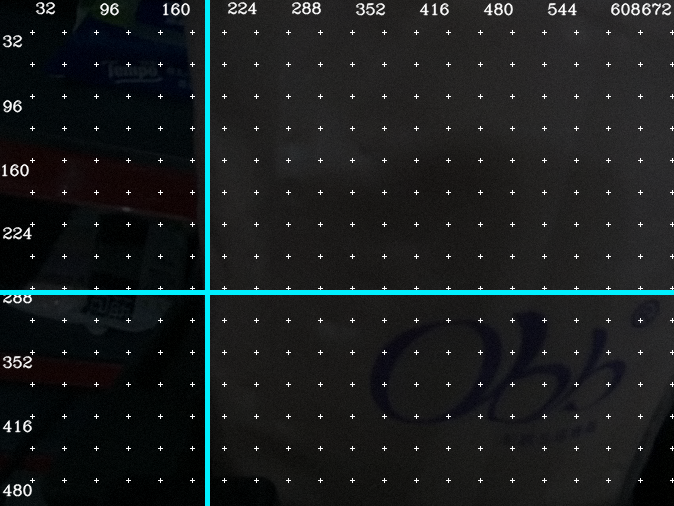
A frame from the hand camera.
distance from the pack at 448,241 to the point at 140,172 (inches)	14
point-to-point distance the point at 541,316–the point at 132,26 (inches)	16
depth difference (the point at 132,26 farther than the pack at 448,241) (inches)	13
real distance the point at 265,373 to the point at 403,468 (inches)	1
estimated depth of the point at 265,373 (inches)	3
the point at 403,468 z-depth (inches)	3
